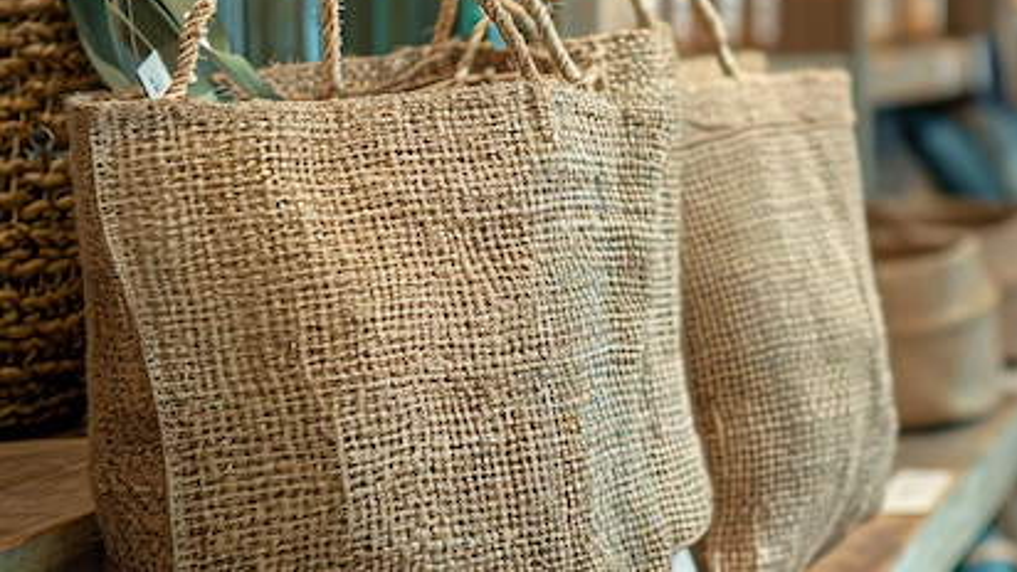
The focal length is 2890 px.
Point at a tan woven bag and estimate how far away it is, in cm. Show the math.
Position in the image: (939, 326)
Edges: (919, 232), (956, 420)
Apparent size = √((956 − 919)² + (420 − 232)²) = 192 px
True size ≈ 17.9 cm
Distance = focal length × true size ÷ apparent size = 2890 × 17.9 ÷ 192 = 269.4 cm
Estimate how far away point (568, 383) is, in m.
1.911
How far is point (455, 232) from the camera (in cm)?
188.8
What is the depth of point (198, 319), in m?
1.848
